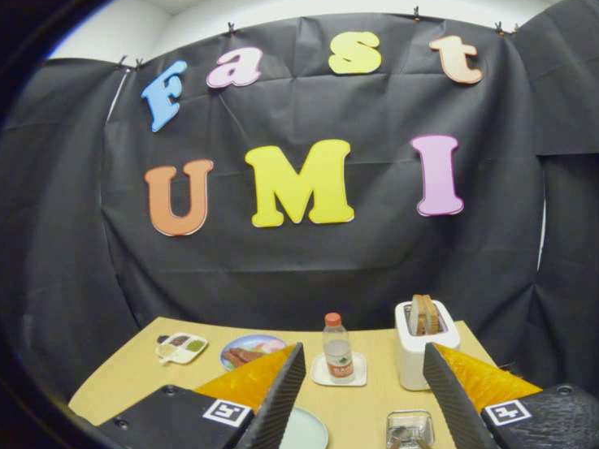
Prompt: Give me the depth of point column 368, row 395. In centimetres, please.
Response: approximately 43.4 cm

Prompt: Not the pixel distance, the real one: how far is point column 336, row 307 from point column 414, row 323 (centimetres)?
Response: approximately 42.3 cm

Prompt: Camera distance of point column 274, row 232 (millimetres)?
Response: approximately 897 mm

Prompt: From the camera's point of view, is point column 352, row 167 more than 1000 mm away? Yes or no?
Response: no

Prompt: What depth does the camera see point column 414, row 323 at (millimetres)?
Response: approximately 473 mm

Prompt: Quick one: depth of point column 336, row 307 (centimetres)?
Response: approximately 87.1 cm

